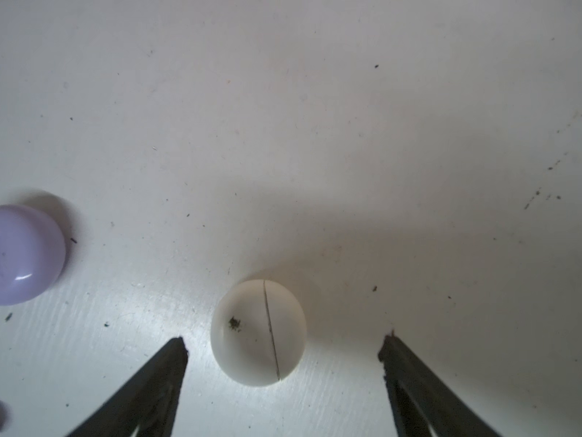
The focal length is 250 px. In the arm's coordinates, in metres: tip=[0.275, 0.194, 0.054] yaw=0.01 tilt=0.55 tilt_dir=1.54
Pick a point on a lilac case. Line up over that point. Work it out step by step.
Lilac case: at (8, 255)
Spot straight below the gripper: (279, 313)
Gap right in the picture ~ -0.133 m
Gap up in the picture ~ 0.034 m
Picture right, in the arm's axes = (cos(yaw), sin(yaw)) = (cos(0.01), sin(0.01)) = (1.000, 0.010)
Picture up, in the arm's axes = (-sin(yaw), cos(yaw)) = (-0.010, 1.000)
Move = gap right * picture right + gap up * picture up = -0.133 * (1.000, 0.010) + 0.034 * (-0.010, 1.000) = (-0.133, 0.033) m
Goal = tip + move = (0.275, 0.194) + (-0.133, 0.033) = (0.142, 0.227) m
Length of the move = sqrt((-0.133)**2 + 0.033**2) = 0.137 m
Already lined up (within 0.02 m)? 0.137 >= 0.02, so no
